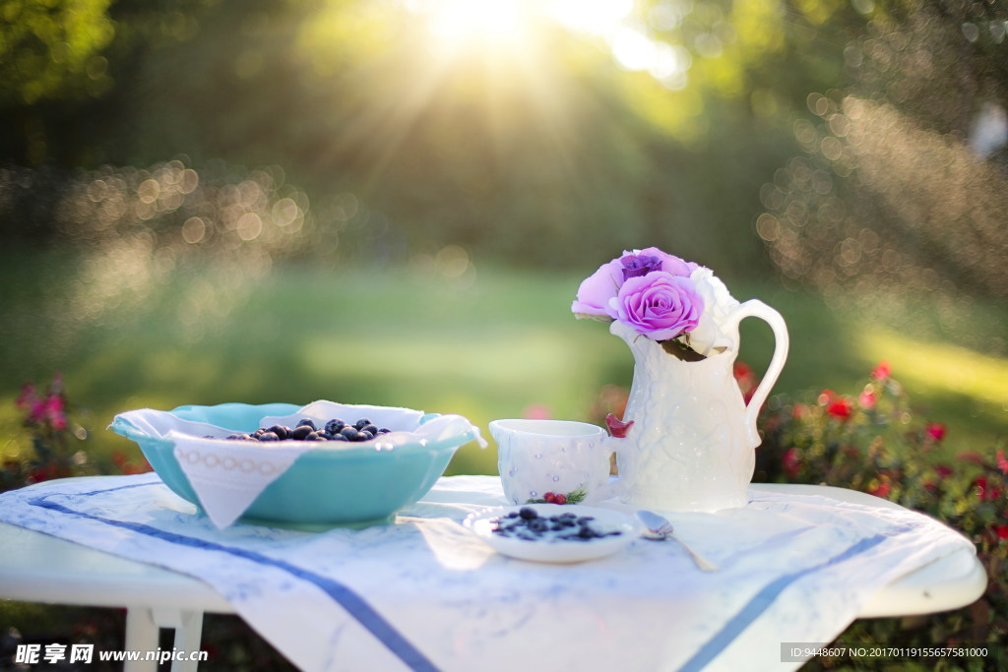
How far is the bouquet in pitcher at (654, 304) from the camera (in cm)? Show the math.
Opposite edges: (580, 283), (729, 345)
Actual size ≈ 18.6 cm
Size in pixels = √((729 - 580)² + (345 - 283)²) = 161 px
Focal length ≈ 820 px
Depth = focal length · actual size / size in pixels = 820 · 18.6 / 161 = 94.7 cm
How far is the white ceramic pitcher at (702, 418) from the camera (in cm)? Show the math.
Opposite edges: (739, 304), (739, 507)
Actual size ≈ 23.8 cm
Size in pixels = 507 - 304 = 203 px
Depth = focal length · actual size / size in pixels = 820 · 23.8 / 203 = 96.1 cm
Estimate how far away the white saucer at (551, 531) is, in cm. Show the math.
Opposite edges: (464, 526), (638, 526)
Actual size ≈ 15.8 cm
Size in pixels = 638 - 464 = 174 px
Depth = focal length · actual size / size in pixels = 820 · 15.8 / 174 = 74.5 cm
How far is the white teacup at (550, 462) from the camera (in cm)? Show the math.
Opposite edges: (497, 452), (613, 452)
Actual size ≈ 13.3 cm
Size in pixels = 613 - 497 = 116 px
Depth = focal length · actual size / size in pixels = 820 · 13.3 / 116 = 94.0 cm
